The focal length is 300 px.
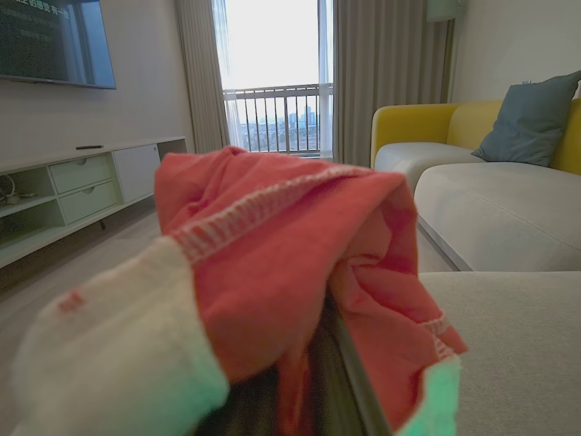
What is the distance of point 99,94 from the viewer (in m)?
2.088

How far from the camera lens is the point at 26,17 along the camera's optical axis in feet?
4.776

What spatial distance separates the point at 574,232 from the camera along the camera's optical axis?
0.652 m

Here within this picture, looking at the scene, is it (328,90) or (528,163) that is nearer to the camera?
(528,163)

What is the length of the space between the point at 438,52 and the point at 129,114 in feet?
10.591

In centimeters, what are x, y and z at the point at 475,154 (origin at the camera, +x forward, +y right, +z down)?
(168.4, 105.4, -36.2)

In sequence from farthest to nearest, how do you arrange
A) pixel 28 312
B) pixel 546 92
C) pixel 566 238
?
pixel 546 92
pixel 28 312
pixel 566 238

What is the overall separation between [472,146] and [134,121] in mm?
2640

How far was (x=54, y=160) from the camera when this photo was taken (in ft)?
4.316

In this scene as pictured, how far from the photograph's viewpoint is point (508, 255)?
804mm

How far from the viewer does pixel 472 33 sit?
2.804 meters

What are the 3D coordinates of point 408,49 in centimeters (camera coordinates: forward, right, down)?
(328.7, 130.7, -186.4)

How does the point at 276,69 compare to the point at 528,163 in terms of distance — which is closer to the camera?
the point at 528,163

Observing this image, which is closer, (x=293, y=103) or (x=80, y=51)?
(x=80, y=51)

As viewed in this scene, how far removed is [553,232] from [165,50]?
343.6 centimetres

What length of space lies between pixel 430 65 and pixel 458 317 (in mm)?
3727

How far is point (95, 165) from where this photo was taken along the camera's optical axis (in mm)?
1588

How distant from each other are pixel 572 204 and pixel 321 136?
3.136 meters

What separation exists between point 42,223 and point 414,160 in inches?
77.89

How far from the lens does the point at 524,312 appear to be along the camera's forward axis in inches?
14.52

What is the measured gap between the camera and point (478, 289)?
43.1 centimetres

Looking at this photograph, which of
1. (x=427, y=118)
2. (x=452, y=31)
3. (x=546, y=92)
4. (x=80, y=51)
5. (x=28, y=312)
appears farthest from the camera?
(x=452, y=31)

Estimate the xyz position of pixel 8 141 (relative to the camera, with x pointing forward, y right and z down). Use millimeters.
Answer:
(1462, -1411, -384)
